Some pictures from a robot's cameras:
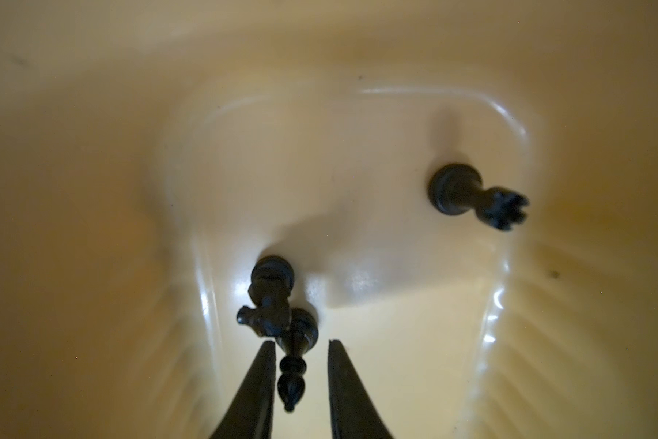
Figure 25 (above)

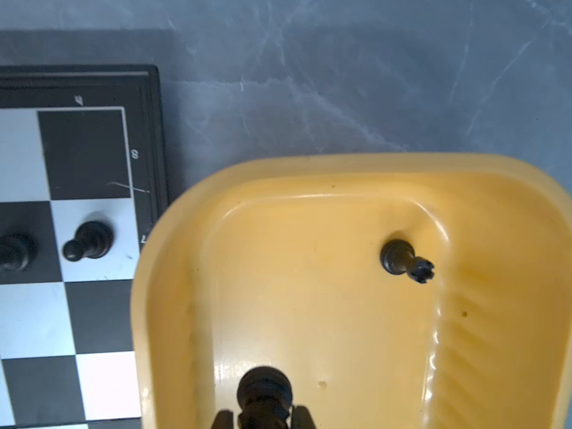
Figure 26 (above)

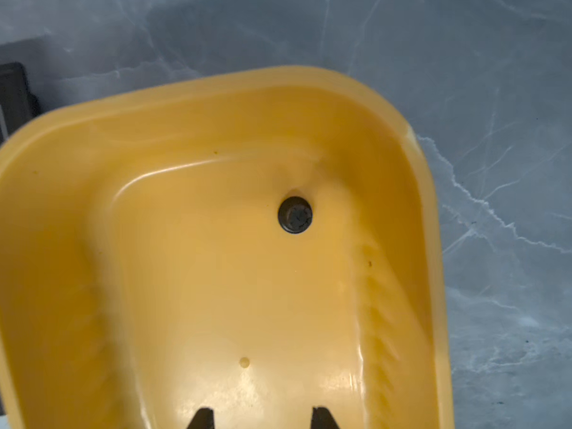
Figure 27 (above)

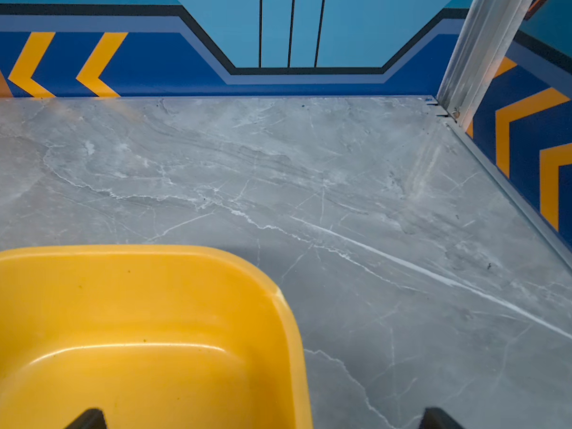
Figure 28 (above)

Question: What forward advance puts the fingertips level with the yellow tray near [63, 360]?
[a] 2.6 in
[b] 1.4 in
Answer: a

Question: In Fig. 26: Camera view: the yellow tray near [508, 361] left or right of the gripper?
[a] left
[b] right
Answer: b

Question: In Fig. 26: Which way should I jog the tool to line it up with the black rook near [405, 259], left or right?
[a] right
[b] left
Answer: a

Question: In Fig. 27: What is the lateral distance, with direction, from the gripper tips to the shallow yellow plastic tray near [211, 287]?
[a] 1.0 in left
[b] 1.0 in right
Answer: a

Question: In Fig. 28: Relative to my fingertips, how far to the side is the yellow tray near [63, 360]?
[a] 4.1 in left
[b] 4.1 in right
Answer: a

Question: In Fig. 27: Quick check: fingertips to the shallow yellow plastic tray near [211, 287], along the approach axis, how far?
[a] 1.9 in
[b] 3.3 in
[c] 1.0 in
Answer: b

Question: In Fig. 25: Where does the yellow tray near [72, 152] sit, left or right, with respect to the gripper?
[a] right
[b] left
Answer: b

